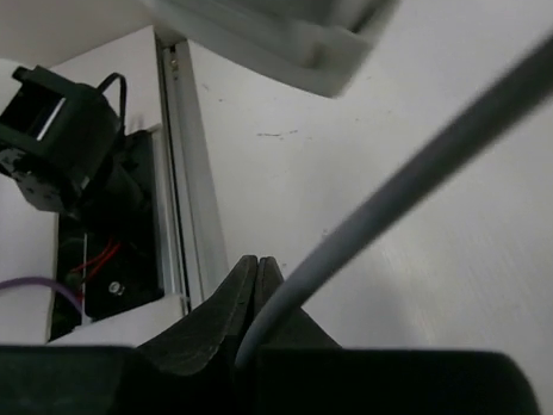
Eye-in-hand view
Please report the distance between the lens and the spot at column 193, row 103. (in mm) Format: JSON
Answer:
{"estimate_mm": 518}
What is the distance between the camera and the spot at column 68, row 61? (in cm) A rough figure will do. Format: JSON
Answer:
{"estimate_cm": 62}
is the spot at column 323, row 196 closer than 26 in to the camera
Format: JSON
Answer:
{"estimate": true}
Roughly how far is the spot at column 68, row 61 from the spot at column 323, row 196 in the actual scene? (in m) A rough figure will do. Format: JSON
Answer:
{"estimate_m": 0.44}
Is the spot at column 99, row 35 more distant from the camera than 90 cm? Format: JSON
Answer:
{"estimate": false}
